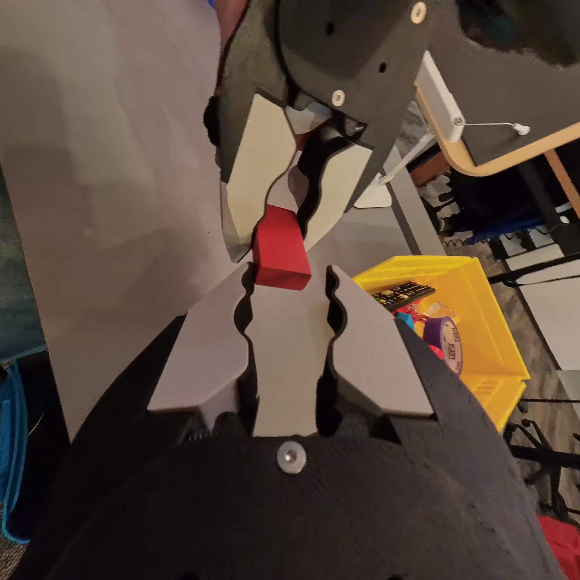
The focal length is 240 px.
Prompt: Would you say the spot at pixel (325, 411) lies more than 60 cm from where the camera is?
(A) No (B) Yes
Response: A

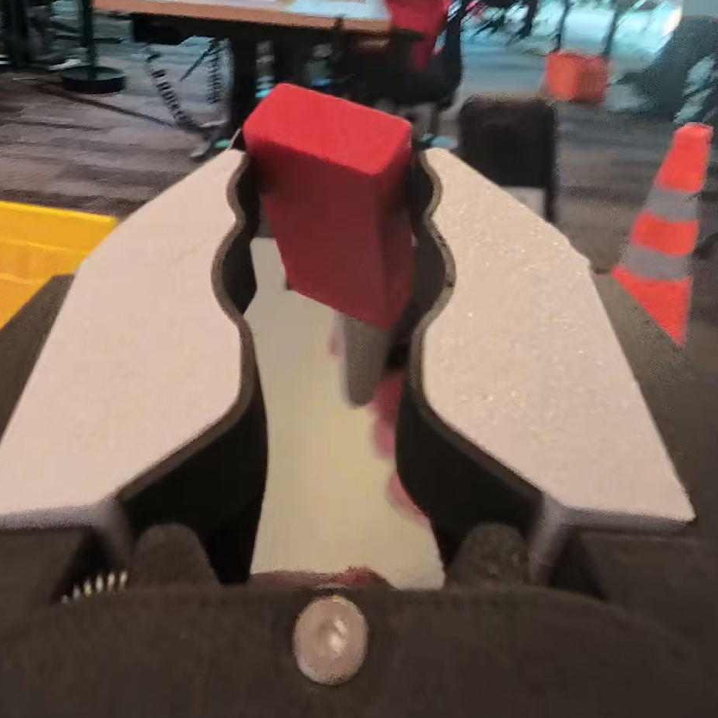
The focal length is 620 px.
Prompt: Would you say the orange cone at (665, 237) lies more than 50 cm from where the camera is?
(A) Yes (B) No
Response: A

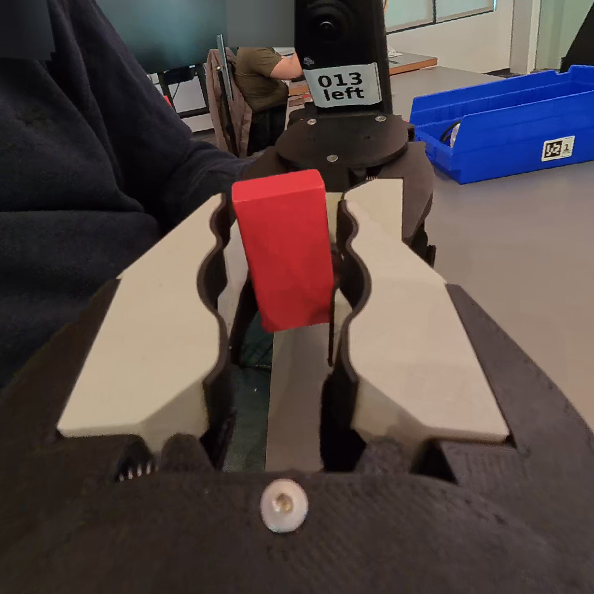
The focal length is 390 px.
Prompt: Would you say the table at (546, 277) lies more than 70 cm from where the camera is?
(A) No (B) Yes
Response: A

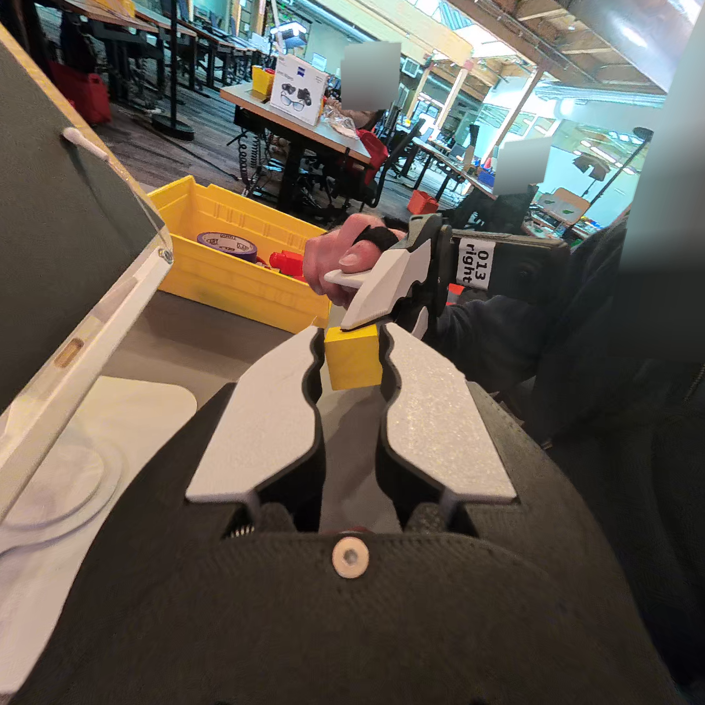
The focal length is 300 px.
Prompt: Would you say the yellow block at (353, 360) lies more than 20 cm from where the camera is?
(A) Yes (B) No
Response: B

